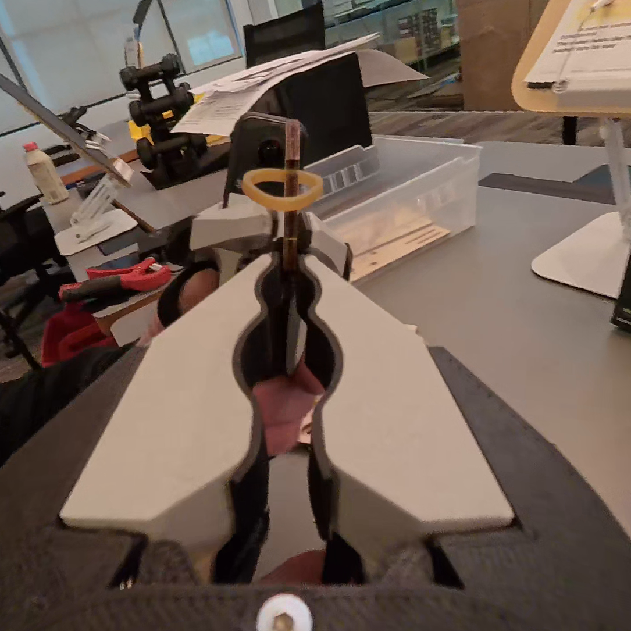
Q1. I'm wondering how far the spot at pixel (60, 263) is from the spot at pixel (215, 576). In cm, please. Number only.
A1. 225

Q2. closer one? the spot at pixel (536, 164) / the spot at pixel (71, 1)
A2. spot at pixel (536, 164)

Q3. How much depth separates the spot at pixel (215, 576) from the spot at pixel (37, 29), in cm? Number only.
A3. 374

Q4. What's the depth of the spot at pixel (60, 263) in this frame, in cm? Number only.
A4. 217

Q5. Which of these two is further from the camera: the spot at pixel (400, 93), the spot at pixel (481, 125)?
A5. spot at pixel (400, 93)

